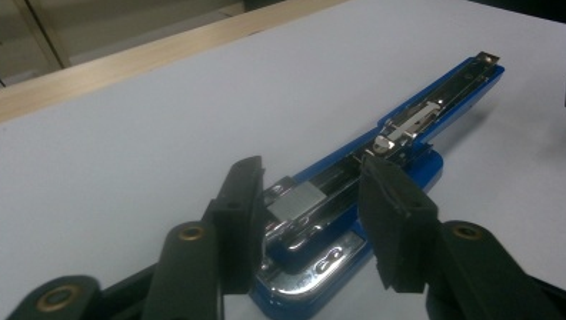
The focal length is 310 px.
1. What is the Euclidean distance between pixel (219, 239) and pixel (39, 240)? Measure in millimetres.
Looks like 131 millimetres.
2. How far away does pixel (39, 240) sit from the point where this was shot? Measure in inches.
6.0 inches, roughly.
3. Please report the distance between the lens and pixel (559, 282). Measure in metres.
About 0.141 metres from the camera.
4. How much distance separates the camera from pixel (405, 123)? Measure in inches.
Maybe 6.8 inches.
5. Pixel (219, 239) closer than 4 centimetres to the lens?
nope
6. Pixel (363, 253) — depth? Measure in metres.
0.141 metres.
